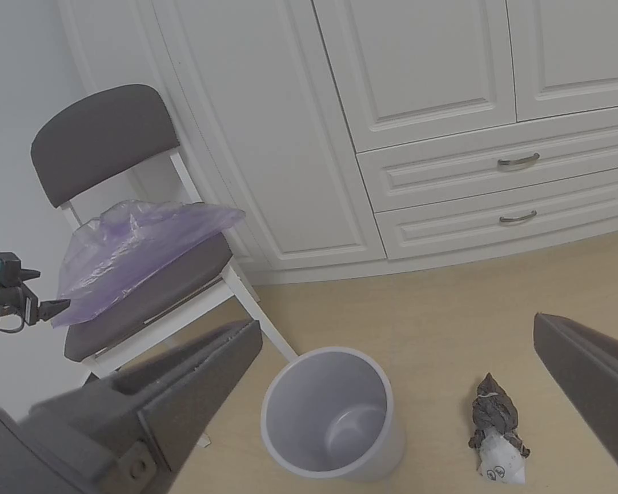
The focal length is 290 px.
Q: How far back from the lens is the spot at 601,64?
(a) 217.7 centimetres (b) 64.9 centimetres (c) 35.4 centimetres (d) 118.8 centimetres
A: (c) 35.4 centimetres
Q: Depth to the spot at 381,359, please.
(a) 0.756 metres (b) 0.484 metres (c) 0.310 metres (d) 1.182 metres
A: (a) 0.756 metres
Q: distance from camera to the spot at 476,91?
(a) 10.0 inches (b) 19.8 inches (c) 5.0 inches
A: (b) 19.8 inches
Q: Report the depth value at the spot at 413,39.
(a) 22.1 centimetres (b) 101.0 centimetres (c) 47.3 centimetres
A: (c) 47.3 centimetres
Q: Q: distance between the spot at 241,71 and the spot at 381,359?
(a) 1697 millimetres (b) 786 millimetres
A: (b) 786 millimetres
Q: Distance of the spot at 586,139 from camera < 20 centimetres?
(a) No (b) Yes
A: (a) No
